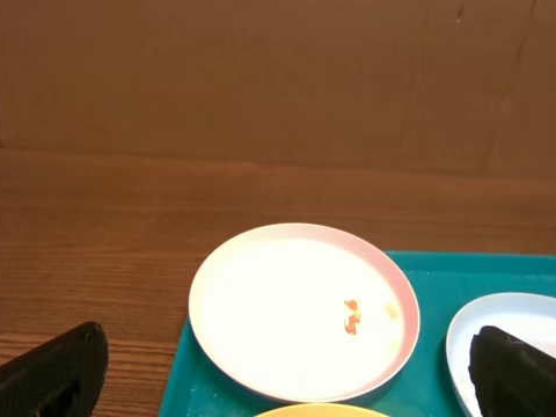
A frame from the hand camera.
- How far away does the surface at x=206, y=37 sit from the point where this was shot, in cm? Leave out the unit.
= 53.8
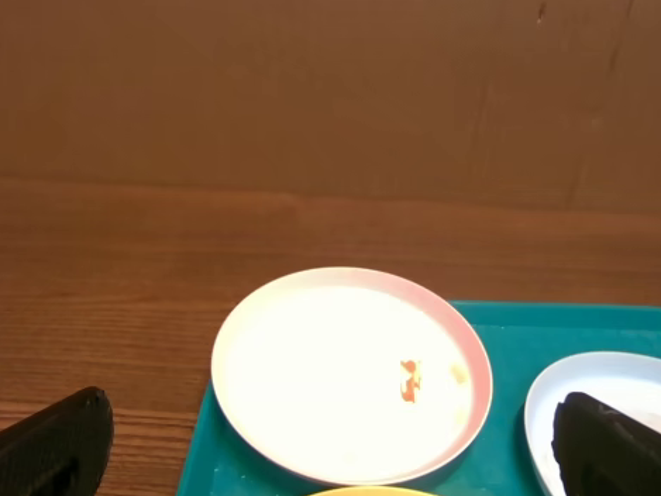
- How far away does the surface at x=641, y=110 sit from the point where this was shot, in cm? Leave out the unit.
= 56.3
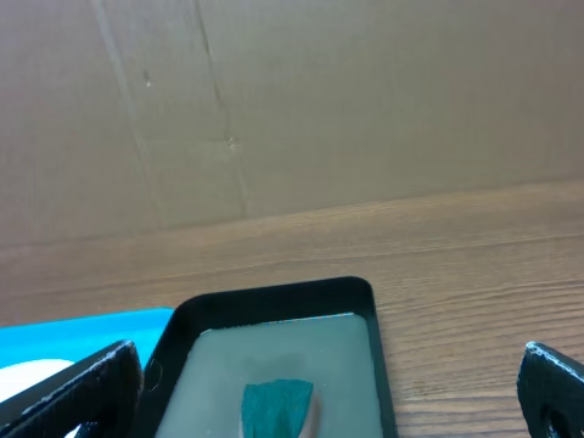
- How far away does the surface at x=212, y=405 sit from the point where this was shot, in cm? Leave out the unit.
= 31.9
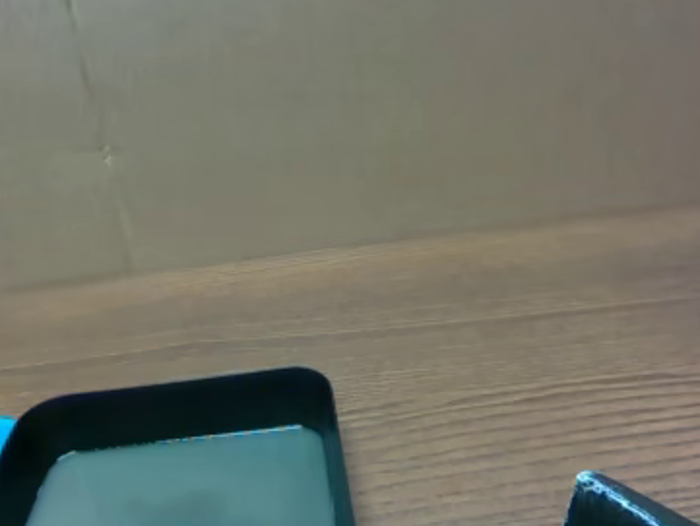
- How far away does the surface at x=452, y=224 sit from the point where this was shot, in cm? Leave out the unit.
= 65.1
